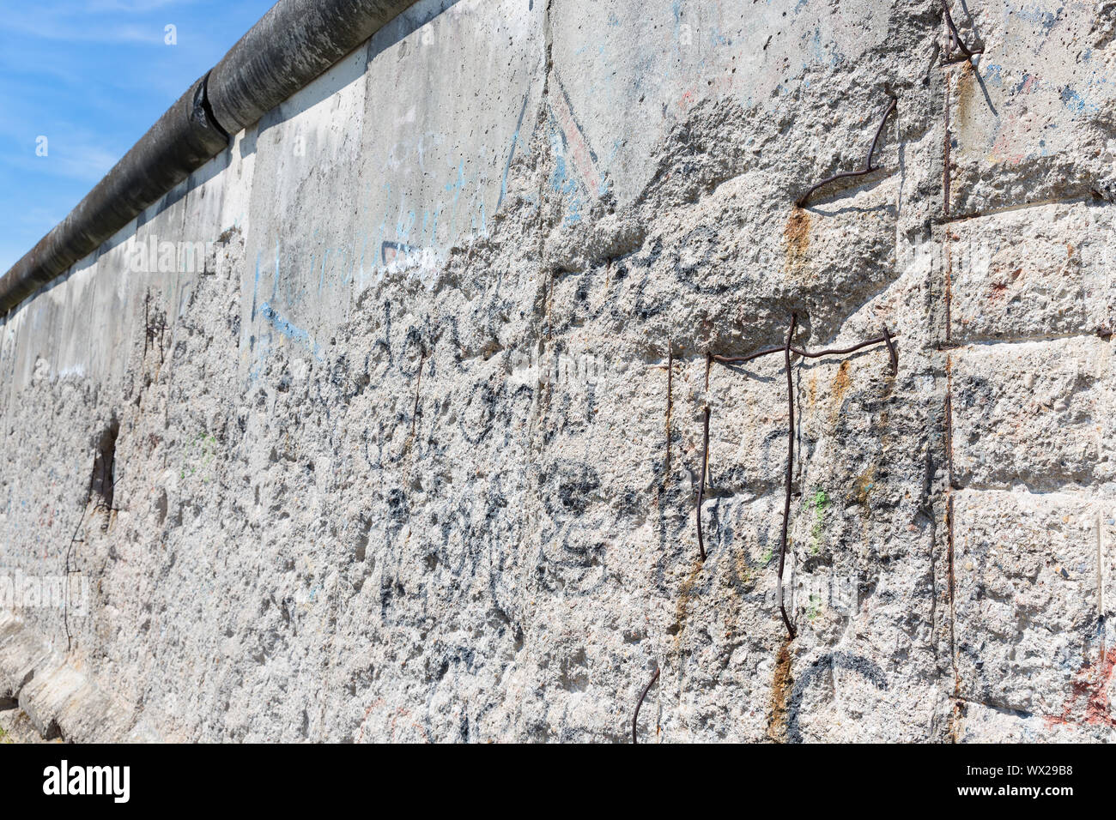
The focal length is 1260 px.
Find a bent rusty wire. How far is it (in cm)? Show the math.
Location: (789, 481)
Edges: (787, 633), (796, 316)
Size in the image = sqrt((796 - 787)^2 + (633 - 316)^2) = 317 px
True size ≈ 67.4 cm
Depth = focal length * true size / size in the image = 1260 * 67.4 / 317 = 267.9 cm
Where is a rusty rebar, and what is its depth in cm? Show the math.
Location: (788, 474)
Edges: (791, 637), (792, 314)
Size in the image = sqrt((792 - 791)^2 + (637 - 314)^2) = 323 px
True size ≈ 71.6 cm
Depth = focal length * true size / size in the image = 1260 * 71.6 / 323 = 279.3 cm
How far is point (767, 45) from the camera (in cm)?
296.0
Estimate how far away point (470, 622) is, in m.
3.654
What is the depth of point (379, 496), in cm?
417.9
